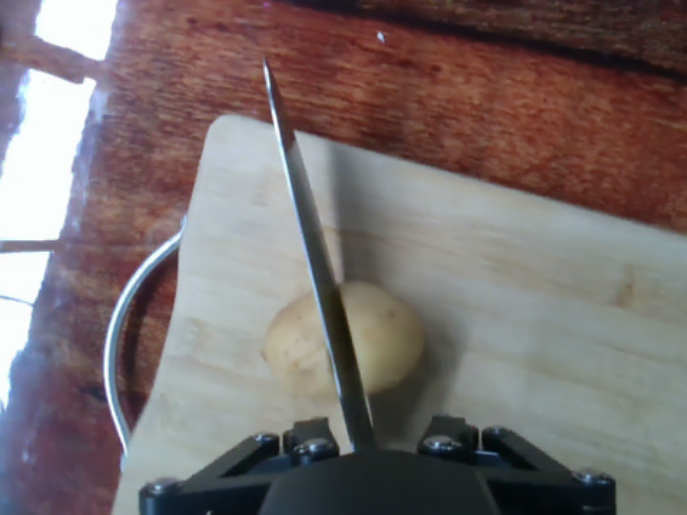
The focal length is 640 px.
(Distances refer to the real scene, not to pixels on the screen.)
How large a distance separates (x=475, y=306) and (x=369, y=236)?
59 millimetres

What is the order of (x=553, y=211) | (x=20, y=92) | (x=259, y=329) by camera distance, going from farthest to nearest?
(x=20, y=92) > (x=259, y=329) > (x=553, y=211)

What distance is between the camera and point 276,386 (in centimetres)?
31.1

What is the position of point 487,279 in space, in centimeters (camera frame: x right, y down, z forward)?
(6.6, 1.0, 29.4)

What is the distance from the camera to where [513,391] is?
0.30 meters

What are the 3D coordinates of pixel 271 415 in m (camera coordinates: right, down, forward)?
(-0.034, 0.075, 0.312)

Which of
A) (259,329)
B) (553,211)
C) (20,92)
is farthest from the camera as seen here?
(20,92)

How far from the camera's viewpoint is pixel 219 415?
1.035 feet

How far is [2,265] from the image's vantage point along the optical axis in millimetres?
340

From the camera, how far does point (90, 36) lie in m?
0.32

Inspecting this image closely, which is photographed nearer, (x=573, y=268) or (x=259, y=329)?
(x=573, y=268)

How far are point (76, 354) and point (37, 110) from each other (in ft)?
0.40

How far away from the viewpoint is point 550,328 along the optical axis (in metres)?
0.29

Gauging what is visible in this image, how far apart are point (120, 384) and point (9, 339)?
6.1 centimetres

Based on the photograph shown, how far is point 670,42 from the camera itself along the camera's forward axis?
0.29 metres

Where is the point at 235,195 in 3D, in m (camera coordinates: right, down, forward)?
(-0.050, -0.029, 0.304)

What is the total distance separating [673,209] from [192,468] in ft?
0.86

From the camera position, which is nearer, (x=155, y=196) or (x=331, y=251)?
(x=331, y=251)

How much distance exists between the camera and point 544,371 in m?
0.29

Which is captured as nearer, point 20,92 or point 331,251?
point 331,251

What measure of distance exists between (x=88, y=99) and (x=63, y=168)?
0.04 meters

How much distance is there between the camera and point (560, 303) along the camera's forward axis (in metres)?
0.29

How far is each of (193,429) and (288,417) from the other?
4.6 centimetres
